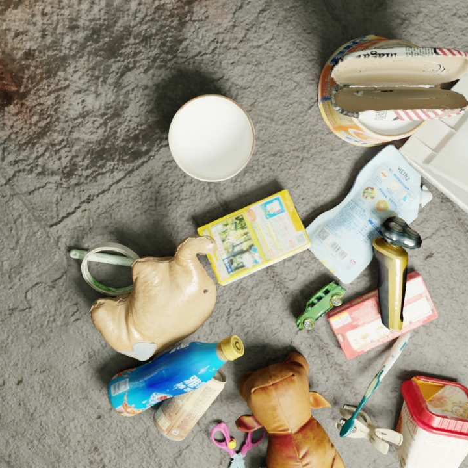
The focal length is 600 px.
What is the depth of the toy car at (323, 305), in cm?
87.7
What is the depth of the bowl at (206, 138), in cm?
80.5
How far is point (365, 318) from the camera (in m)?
0.885
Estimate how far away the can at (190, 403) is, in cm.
88.6
